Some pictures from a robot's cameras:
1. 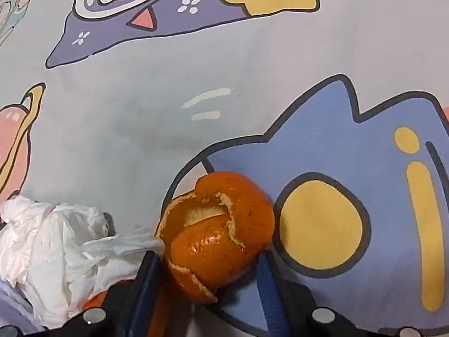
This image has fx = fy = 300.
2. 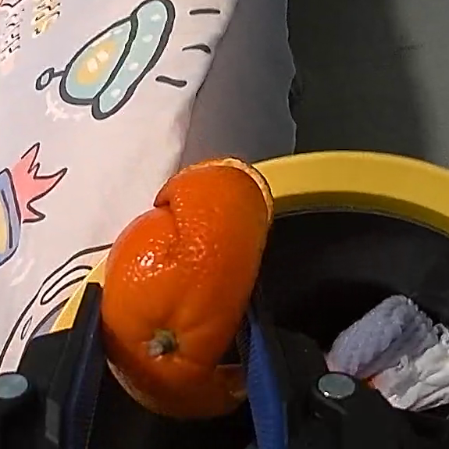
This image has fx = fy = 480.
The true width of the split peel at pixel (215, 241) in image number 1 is 2.1 in.
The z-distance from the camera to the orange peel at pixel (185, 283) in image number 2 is 3.9 in.
